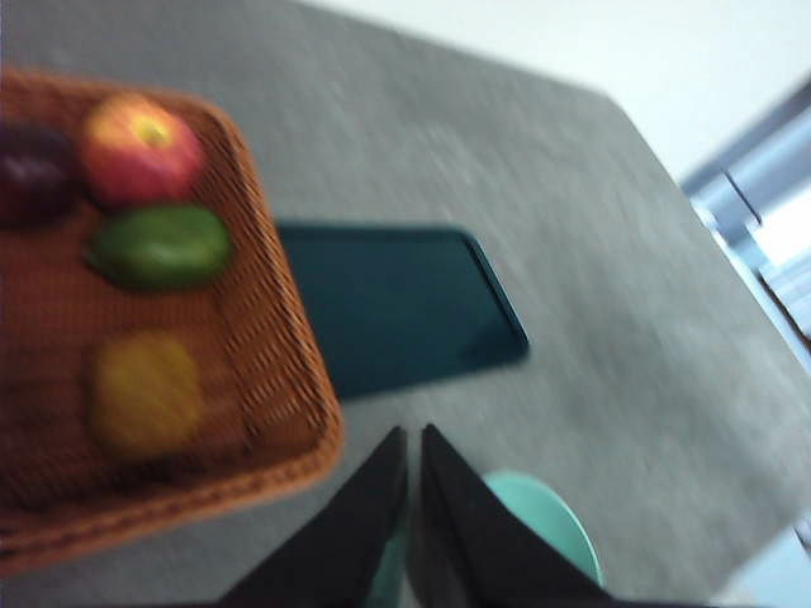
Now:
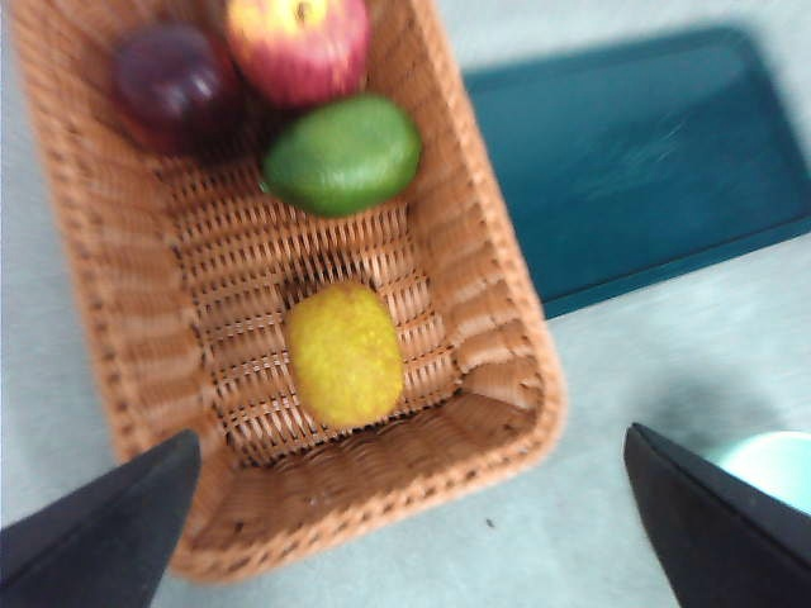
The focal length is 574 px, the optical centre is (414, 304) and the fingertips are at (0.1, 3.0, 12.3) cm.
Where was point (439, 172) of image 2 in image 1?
[244, 266]
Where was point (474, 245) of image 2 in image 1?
[271, 317]
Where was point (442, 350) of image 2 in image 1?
[236, 416]
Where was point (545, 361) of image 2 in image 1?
[328, 400]
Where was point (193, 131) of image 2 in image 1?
[33, 202]
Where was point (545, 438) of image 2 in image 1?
[325, 462]
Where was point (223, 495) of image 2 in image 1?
out of view
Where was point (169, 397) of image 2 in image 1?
out of view
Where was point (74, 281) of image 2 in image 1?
out of view
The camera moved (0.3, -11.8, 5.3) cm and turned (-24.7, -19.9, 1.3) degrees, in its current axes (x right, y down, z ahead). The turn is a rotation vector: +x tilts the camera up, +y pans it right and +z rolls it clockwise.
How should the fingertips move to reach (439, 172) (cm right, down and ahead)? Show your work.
Same point in image 1: (244, 266)
Lens distortion: small
With the camera's turn undone = (244, 266) rotated by (24.7, 19.9, -1.3) degrees = (439, 0)
Shift in y = 0 − 172 = -172 px
Pixels from centre = 0 − 304 = -304 px
Depth = (focal length × move down − pixels from centre × move ahead) / shift = (574 × (-11.8) − (-304) × 5.3) / (-172) = (-6773.2 − (-1611.2)) / (-172) = -5162 / (-172) = 30.0 cm
Right of the camera = (x − centre x) × depth / focal length = (439 − 414) × 30.0 / 574 = 1.3 cm
Down from the camera = (y − centre y) × depth / focal length = (172 − 304) × 30.0 / 574 = -6.9 cm
Offset = (right, down, depth) − fingertips = (1.3, -6.9, 30.0) − (0.1, 3.0, 12.3) = (1.2, -9.9, 17.7) cm
Would closing now pinch that exact spot? no
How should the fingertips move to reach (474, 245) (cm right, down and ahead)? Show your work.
Same point in image 1: (271, 317)
Lens distortion: small
With the camera's turn undone = (271, 317) rotated by (24.7, 19.9, -1.3) degrees = (470, 57)
Shift in y = 57 − 245 = -188 px
Pixels from centre = 57 − 304 = -247 px
Depth = (focal length × move down − pixels from centre × move ahead) / shift = (574 × (-11.8) − (-247) × 5.3) / (-188) = (-6773.2 − (-1309.1)) / (-188) = -5464.1 / (-188) = 29.1 cm
Right of the camera = (x − centre x) × depth / focal length = (474 − 414) × 29.1 / 574 = 3.0 cm
Down from the camera = (y − centre y) × depth / focal length = (245 − 304) × 29.1 / 574 = -3.0 cm
Offset = (right, down, depth) − fingertips = (3.0, -3.0, 29.1) − (0.1, 3.0, 12.3) = (2.9, -6.0, 16.8) cm
Would closing now pinch that exact spot? no
